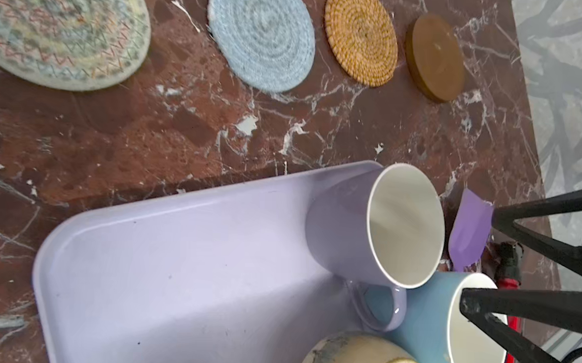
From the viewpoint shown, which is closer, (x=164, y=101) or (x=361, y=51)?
(x=164, y=101)

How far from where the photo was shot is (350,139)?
350 millimetres

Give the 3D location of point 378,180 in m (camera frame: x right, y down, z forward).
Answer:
(0.062, 0.000, 0.235)

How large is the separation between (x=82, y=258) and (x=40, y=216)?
3.3 cm

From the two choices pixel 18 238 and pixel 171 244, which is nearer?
pixel 18 238

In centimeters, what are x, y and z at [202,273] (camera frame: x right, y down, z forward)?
(-6.5, 6.5, 24.9)

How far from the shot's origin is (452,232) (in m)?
0.396

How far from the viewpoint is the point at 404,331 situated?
25.7 centimetres

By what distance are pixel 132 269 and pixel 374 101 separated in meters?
0.287

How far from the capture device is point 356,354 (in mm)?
226

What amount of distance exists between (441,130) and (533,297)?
0.314 m

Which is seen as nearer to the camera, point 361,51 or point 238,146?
point 238,146

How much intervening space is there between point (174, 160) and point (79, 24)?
0.099 meters

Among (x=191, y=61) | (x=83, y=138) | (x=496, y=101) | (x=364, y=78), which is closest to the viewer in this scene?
(x=83, y=138)

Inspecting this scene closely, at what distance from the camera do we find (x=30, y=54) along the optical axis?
21.4cm

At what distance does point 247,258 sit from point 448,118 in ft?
1.107

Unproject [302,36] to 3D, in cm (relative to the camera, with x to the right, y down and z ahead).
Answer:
(1.2, -12.9, 32.9)

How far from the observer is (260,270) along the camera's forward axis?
0.272 meters

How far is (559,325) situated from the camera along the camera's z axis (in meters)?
0.146

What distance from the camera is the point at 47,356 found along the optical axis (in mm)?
198

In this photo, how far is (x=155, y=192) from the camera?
0.803ft

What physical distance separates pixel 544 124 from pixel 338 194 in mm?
594

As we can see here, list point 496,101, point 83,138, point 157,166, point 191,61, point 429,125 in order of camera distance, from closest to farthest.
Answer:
point 83,138 → point 157,166 → point 191,61 → point 429,125 → point 496,101
